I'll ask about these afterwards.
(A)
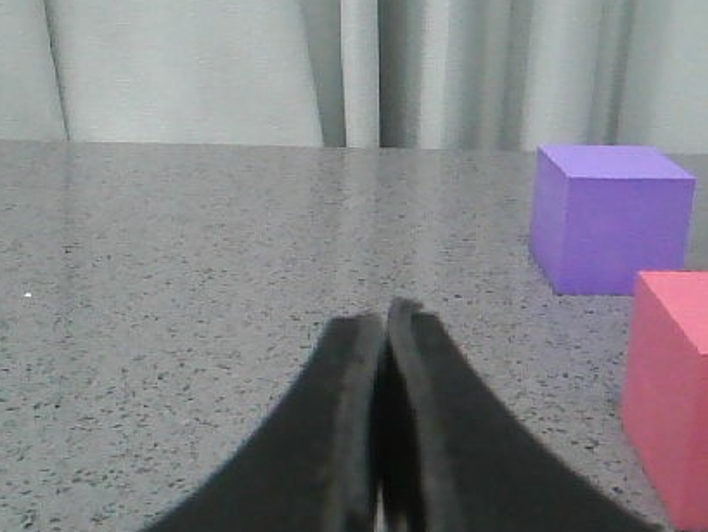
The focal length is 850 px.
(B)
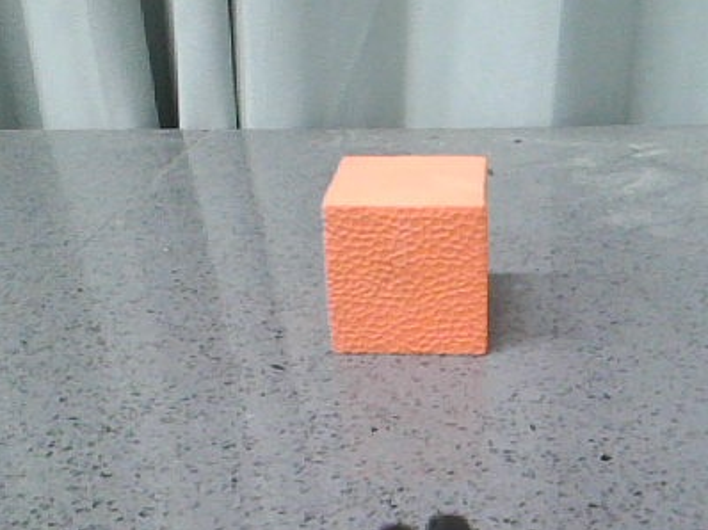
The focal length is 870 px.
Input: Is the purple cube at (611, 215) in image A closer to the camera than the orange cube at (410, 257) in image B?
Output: Nope.
